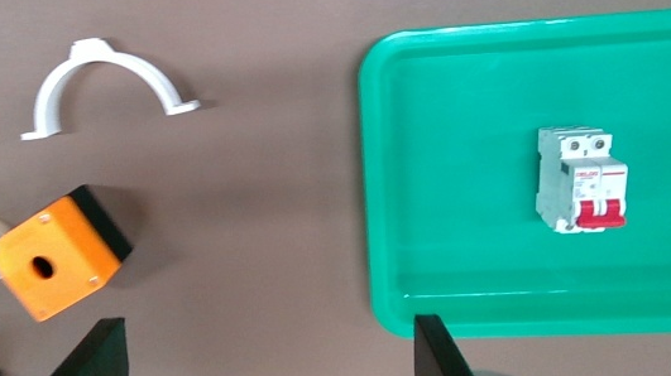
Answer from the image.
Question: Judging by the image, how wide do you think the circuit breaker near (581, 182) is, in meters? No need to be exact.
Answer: 0.06 m

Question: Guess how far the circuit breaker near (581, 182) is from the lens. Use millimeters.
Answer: 336 mm

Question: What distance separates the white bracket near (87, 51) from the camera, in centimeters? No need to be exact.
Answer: 39 cm

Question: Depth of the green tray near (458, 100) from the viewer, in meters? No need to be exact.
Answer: 0.39 m

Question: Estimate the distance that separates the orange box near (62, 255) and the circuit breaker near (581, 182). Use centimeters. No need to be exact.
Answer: 39 cm

